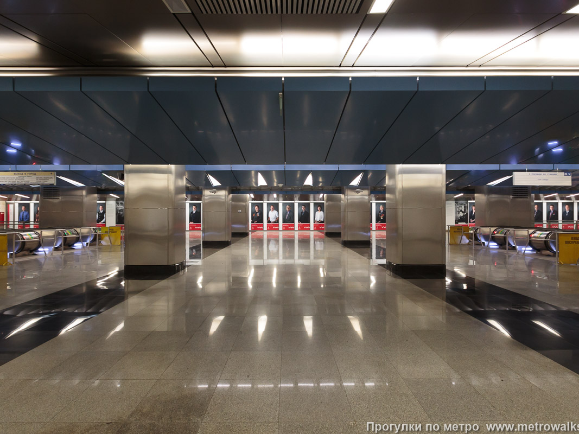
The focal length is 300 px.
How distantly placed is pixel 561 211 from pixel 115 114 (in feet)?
128

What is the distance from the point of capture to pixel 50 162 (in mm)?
11032

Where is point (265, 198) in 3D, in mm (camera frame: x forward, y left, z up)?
(35451, 2795, 2127)

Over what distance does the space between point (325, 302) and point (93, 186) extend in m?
21.8

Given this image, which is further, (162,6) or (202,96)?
(202,96)

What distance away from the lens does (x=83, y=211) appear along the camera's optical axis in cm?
2136

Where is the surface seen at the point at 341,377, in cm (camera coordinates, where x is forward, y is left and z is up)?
(338, -58, -180)

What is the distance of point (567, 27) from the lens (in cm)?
413

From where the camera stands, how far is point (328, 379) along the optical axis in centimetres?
335

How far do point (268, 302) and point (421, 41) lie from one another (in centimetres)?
549

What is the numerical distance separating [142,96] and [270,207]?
3133 cm

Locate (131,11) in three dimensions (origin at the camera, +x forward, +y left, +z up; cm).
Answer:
(381, 199, 258)

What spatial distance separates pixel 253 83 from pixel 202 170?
11225 millimetres

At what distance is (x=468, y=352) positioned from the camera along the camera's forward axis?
4.02 m

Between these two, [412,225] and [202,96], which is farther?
[412,225]

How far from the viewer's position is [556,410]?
110 inches

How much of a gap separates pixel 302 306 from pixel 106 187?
76.9 feet

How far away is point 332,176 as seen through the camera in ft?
58.9

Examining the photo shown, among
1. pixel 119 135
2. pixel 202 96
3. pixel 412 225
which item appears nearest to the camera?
pixel 202 96

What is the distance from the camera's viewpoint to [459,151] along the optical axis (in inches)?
346

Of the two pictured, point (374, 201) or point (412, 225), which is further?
point (374, 201)

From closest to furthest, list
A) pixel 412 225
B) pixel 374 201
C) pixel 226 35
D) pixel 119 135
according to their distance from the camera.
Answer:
pixel 226 35 → pixel 119 135 → pixel 412 225 → pixel 374 201

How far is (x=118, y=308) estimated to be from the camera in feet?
20.1
